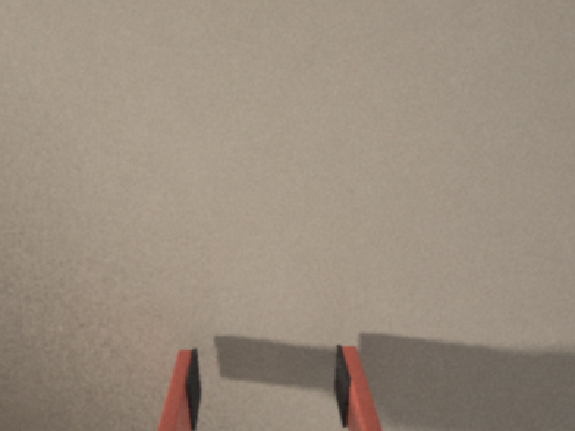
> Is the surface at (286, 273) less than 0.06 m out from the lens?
No.
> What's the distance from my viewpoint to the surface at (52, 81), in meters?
0.097 m.
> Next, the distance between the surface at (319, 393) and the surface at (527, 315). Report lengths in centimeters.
7.0 cm.
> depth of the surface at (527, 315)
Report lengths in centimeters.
13.3 cm.
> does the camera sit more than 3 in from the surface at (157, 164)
Yes.
